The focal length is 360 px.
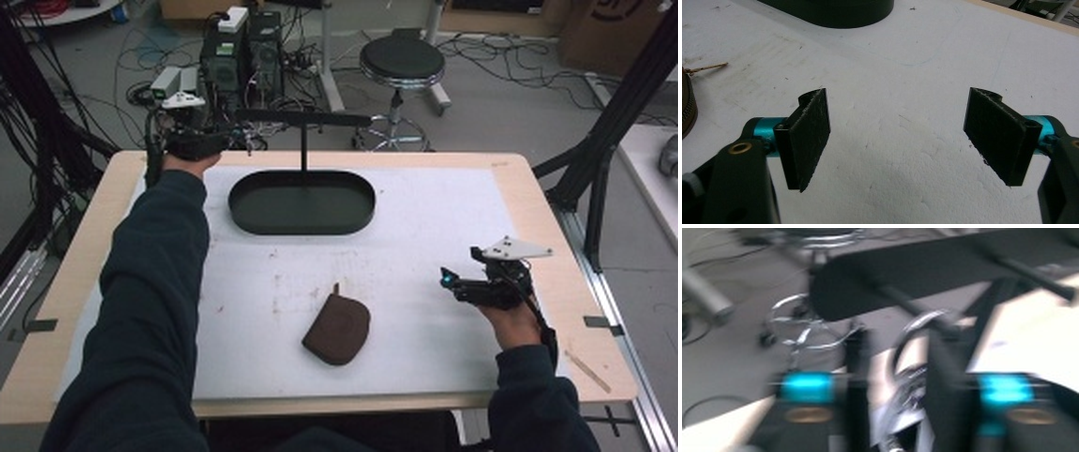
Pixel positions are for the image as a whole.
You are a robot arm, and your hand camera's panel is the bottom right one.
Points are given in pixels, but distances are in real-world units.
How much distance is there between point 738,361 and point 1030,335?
3.494 feet

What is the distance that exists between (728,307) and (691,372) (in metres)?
0.315

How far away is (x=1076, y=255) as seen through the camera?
20.7 cm

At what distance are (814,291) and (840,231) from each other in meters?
0.888

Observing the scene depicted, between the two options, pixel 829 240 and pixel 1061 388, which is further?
pixel 829 240

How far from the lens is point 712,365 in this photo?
1.233 meters

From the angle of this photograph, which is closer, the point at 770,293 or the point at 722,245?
the point at 770,293

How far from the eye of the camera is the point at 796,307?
5.005ft

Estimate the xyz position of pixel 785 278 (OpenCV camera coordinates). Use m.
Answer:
(-0.464, -0.298, 1.732)

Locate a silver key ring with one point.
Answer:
(905, 408)

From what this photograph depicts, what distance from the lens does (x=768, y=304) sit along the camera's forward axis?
1546mm

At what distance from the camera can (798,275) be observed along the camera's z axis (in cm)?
178.1

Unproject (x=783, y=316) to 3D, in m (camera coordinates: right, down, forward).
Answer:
(-0.405, -0.099, 1.479)

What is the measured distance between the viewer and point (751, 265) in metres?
1.790

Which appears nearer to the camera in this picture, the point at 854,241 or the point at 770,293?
the point at 854,241

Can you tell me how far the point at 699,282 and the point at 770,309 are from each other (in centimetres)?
31.2

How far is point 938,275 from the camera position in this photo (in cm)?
14.8

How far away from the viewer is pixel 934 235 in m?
2.397
